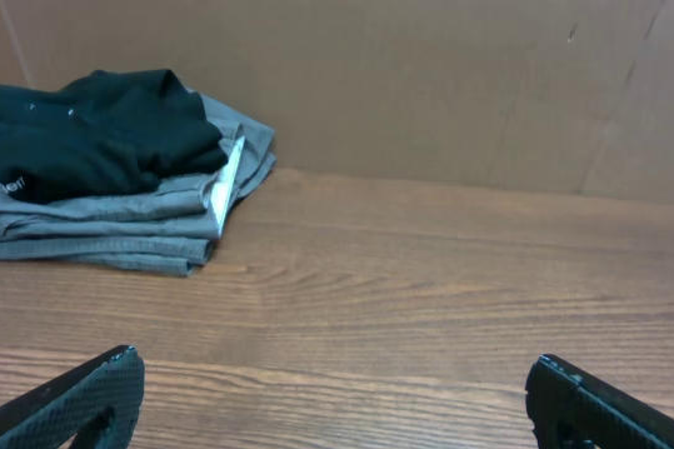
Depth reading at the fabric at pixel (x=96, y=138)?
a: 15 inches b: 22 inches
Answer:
a: 15 inches
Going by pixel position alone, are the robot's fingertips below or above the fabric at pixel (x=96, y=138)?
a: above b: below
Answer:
b: below
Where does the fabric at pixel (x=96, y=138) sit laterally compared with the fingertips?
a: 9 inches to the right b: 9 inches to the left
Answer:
b: 9 inches to the left
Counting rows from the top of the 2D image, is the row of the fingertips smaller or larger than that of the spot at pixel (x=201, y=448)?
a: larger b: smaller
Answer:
b: smaller
